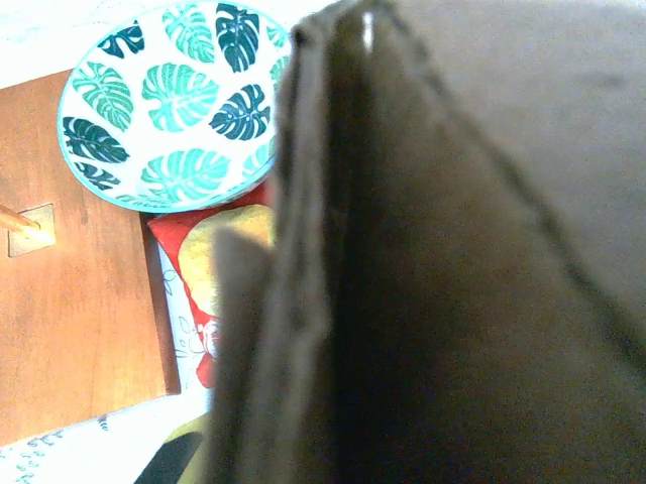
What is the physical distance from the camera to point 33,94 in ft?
0.79

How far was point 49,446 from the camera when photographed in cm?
19.1

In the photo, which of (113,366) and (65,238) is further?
(65,238)

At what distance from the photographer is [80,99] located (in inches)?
7.72

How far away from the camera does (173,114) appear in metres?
0.23

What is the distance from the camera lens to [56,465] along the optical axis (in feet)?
0.62

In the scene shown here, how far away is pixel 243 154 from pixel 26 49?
19.9cm

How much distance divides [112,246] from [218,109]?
100 mm

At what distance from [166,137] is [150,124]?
1.1 centimetres

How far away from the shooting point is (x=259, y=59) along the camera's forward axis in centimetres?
21.4

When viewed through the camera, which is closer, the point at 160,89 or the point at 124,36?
the point at 124,36

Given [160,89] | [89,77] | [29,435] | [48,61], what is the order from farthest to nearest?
[48,61]
[160,89]
[89,77]
[29,435]

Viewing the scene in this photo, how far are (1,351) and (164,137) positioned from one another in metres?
0.14

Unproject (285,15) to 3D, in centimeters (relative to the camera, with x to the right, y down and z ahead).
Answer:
(-2.9, -15.9, 27.4)

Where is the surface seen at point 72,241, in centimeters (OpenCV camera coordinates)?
(-13.5, -0.1, 20.7)

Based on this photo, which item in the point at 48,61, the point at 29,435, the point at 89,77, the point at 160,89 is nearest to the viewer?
the point at 29,435

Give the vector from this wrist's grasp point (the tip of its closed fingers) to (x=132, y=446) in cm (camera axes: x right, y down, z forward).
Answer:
(-9.6, 6.4, 9.5)

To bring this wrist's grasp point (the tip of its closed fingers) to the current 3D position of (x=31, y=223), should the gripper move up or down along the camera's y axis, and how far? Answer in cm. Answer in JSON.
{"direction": "up", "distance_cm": 4.5}

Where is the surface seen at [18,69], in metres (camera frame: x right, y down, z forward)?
(-0.217, -0.123, 0.275)

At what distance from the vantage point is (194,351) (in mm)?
196

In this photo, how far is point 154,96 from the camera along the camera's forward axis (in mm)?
228

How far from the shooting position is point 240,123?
0.23 m

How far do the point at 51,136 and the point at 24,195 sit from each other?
0.04 m

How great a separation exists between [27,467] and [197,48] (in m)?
0.23

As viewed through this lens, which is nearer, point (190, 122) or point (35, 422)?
point (35, 422)

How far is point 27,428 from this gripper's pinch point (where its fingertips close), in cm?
16.9
